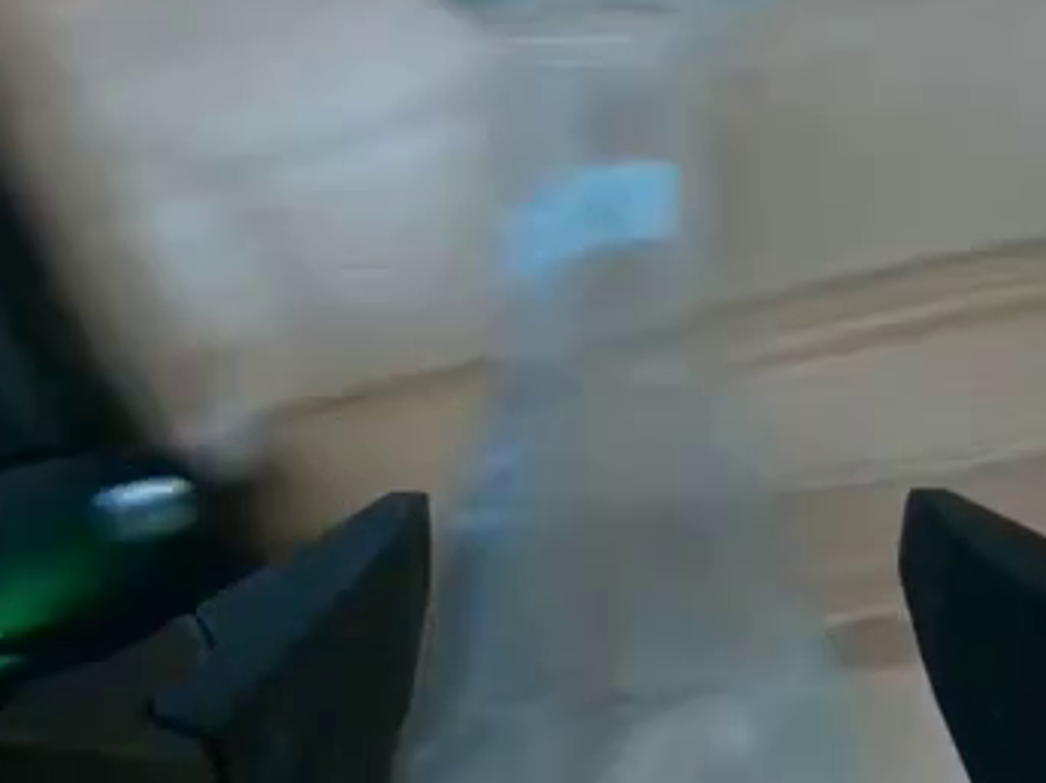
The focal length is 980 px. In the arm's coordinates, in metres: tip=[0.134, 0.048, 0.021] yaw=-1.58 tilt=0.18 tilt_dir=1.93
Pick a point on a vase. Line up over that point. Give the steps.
Vase: pixel (612, 424)
Where the gripper would land: (705, 386)
Error right in the image ≈ -0.014 m
Error up in the image ≈ -0.008 m
Image right, in the arm's axes = (cos(yaw), sin(yaw)) = (cos(-1.58), sin(-1.58)) = (-0.009, -1.000)
Image up, in the arm's axes = (-sin(yaw), cos(yaw)) = (1.000, -0.009)
Move = error right × image right + error up × image up = -0.014 × (-0.009, -1.000) + (-0.008) × (1.000, -0.009) = (-0.008, 0.014) m
Goal = tip + move = (0.134, 0.048) + (-0.008, 0.014) = (0.126, 0.062) m
Distance to move = √((-0.008)² + 0.014²) = 0.016 m
Lined up to begin with (within 0.02 m)? 0.016 < 0.02, so yes
